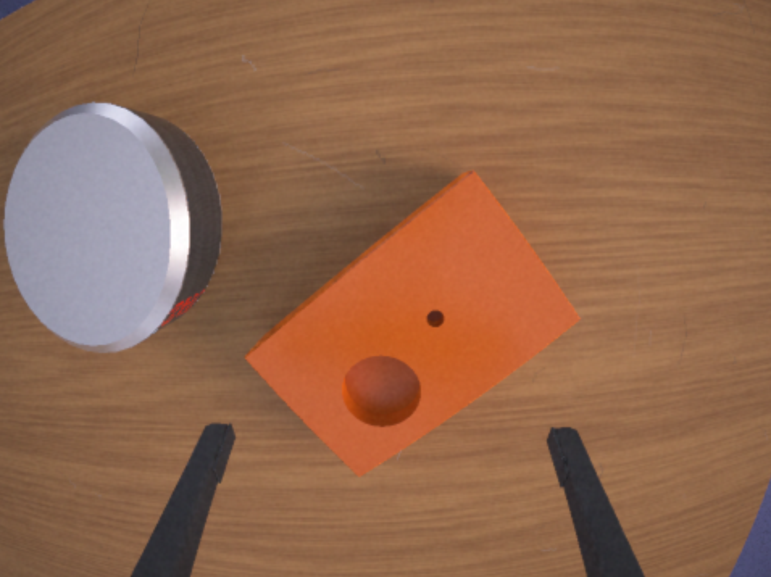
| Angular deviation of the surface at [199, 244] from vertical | 0 deg |
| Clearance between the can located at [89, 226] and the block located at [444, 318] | 0.027 m |
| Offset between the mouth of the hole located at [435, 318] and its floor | 0.006 m |
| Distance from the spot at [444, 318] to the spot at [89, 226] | 0.116 m |
